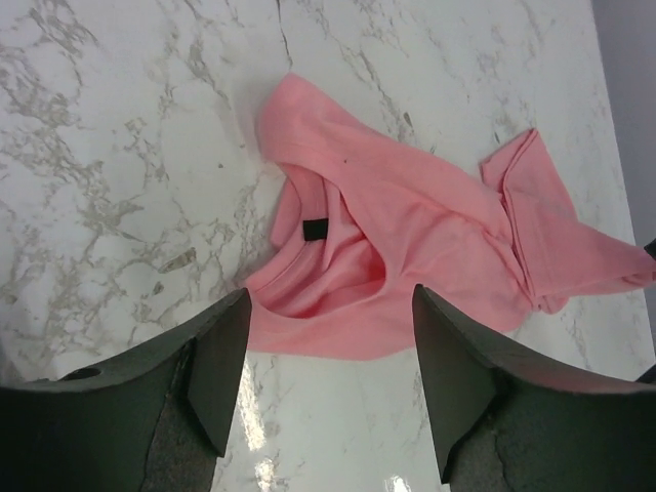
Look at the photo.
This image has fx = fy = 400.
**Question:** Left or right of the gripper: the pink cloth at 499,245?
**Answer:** right

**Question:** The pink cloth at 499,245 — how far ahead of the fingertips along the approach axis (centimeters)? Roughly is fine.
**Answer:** 17

